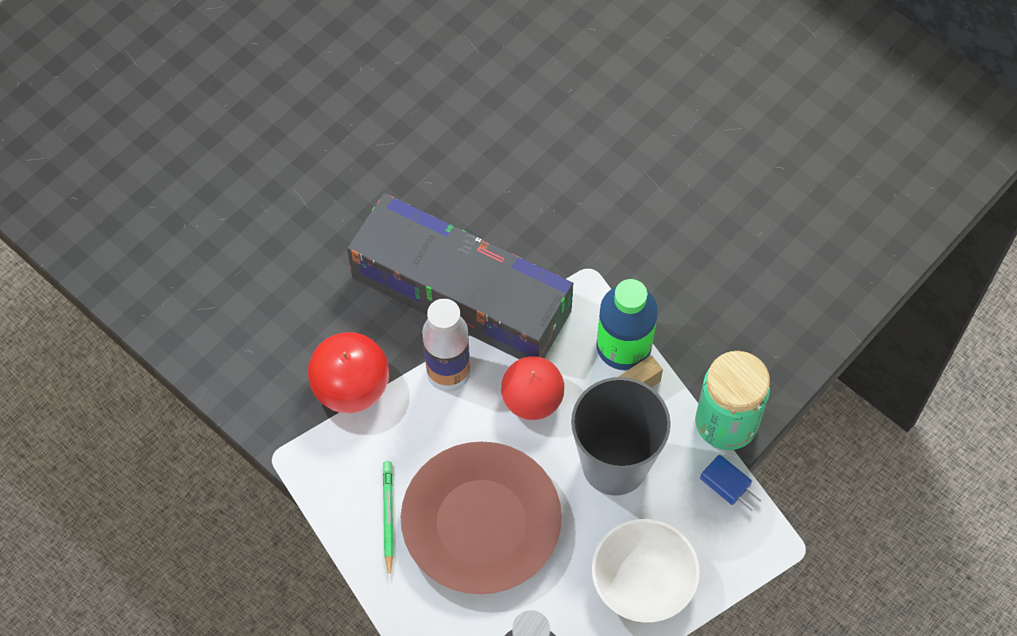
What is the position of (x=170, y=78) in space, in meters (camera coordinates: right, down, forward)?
(-0.363, -0.257, 1.895)

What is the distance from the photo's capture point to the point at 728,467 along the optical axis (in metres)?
1.681

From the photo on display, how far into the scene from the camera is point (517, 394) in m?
1.679

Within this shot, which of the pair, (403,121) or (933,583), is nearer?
(403,121)

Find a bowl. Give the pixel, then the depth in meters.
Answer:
(645,570), 1.650 meters

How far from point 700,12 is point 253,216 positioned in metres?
0.538

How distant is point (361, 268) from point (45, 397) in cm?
107.2

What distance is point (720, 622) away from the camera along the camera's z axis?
2.504 m

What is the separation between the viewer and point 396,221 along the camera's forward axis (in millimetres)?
1743

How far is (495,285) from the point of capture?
171.2cm

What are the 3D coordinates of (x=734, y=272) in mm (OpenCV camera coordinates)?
(230, -46, 1792)

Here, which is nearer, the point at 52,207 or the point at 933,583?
the point at 52,207

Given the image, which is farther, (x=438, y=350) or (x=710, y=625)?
(x=710, y=625)

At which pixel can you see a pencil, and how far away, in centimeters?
(388, 515), 167.0 centimeters

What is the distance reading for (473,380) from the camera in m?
1.739

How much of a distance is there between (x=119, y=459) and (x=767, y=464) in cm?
96.0

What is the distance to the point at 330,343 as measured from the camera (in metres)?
1.685

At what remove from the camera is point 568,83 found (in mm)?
1891

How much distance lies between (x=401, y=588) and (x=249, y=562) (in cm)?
94.3
